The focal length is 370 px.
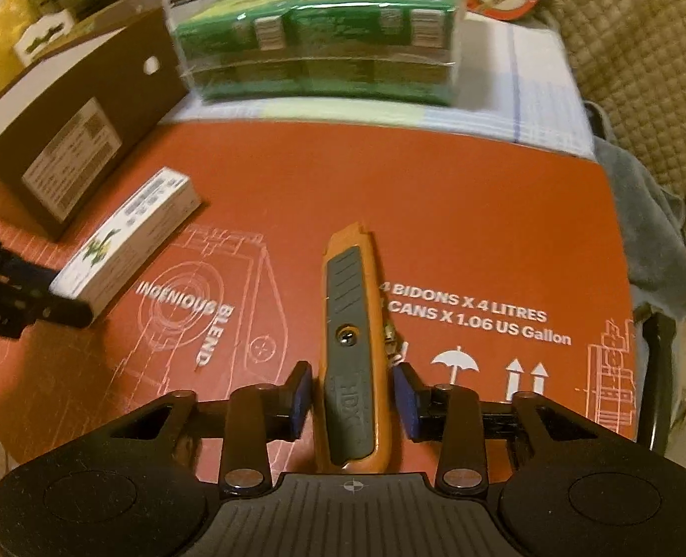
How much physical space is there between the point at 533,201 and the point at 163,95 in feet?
1.256

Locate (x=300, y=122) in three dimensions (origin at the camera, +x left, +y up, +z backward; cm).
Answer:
(3.8, 13.7, -30.6)

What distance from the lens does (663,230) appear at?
0.400 m

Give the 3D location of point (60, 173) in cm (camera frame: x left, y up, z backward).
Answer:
(25.6, 9.5, -25.6)

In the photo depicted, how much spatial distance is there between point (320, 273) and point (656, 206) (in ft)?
1.752

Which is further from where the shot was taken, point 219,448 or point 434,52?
point 434,52

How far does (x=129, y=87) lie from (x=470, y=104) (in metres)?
0.331

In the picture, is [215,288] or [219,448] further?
[215,288]

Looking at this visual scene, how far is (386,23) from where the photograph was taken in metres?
0.236

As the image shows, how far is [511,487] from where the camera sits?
51mm

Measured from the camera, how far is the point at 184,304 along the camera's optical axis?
0.214 meters

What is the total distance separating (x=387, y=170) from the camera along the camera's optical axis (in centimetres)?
25.5

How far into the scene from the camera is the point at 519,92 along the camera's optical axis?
0.296m

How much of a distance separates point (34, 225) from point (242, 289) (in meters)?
0.236

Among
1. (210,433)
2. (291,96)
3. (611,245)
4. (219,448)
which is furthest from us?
(291,96)

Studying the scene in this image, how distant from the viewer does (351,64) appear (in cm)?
27.6

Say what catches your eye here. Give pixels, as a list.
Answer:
- quilted beige cushion [653,62]

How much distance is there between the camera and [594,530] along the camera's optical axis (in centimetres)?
3.7
